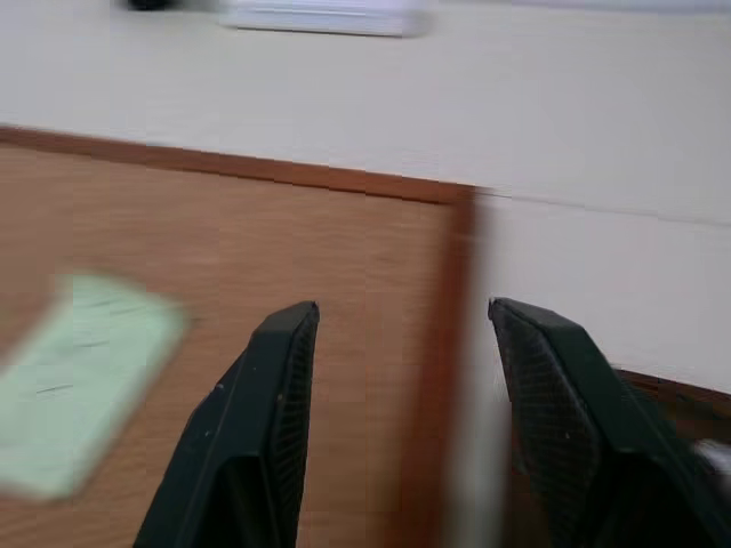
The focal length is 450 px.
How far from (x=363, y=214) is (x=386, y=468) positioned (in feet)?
0.403

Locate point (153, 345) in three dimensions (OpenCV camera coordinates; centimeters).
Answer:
(-7.5, 2.6, 16.2)

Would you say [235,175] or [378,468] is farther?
[235,175]

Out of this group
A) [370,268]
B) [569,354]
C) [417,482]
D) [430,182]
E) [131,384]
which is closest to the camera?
[569,354]

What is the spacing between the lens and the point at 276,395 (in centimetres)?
6.6

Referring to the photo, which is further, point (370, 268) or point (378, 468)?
point (370, 268)

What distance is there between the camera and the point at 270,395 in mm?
66

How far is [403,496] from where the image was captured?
0.403 ft

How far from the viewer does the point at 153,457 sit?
0.133m

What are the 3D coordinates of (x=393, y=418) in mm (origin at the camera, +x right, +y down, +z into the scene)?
(10, 45, 139)

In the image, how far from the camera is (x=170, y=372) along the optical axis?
0.154 m

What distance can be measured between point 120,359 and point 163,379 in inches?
0.79

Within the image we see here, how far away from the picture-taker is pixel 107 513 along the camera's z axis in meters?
0.122

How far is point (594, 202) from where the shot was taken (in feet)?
0.775

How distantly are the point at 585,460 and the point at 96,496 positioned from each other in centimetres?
12.9

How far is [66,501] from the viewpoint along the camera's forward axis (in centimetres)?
12.4

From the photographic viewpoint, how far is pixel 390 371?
152 millimetres

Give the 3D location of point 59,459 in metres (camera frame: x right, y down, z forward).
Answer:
(-0.090, 0.055, 0.133)

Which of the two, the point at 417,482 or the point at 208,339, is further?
the point at 208,339

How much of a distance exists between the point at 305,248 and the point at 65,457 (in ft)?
0.373

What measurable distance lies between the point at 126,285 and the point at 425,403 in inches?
5.07

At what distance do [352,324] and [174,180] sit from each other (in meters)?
0.139

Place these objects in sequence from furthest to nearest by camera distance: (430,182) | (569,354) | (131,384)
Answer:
(430,182)
(131,384)
(569,354)
